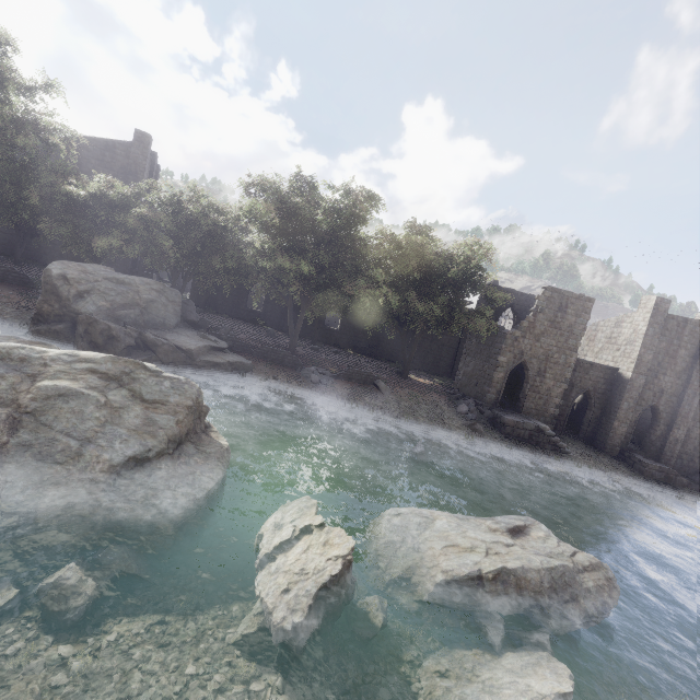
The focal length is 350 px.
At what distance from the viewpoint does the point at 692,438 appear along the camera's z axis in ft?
93.9

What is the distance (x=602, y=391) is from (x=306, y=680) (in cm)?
3089

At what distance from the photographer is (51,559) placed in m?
6.98

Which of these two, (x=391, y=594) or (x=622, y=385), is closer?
(x=391, y=594)

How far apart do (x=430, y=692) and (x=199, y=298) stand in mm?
35014

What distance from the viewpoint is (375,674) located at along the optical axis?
6.58 meters

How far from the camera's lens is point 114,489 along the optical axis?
7.71 m

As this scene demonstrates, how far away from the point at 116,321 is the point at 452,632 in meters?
17.5

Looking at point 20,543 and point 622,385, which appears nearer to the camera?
point 20,543

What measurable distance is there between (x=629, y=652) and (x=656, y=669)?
55 cm

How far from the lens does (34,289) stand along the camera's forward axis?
63.1 ft

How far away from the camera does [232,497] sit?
1078 centimetres

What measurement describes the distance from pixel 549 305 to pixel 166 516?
2685 centimetres

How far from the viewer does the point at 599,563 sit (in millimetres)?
10094

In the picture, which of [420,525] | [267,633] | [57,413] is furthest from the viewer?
[420,525]

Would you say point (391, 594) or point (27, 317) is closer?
point (391, 594)

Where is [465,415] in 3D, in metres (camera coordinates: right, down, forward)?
(8.20, 4.62, 24.86)

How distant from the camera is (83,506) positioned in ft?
24.0

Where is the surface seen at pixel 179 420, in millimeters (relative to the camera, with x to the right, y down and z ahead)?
(-4544, 1885, 9352)

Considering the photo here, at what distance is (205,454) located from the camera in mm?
9617

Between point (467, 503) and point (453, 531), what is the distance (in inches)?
222

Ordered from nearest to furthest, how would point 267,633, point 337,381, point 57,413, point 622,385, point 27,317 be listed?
point 267,633 < point 57,413 < point 27,317 < point 337,381 < point 622,385

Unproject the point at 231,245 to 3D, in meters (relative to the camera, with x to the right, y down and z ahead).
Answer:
(-7.71, -6.79, 22.75)
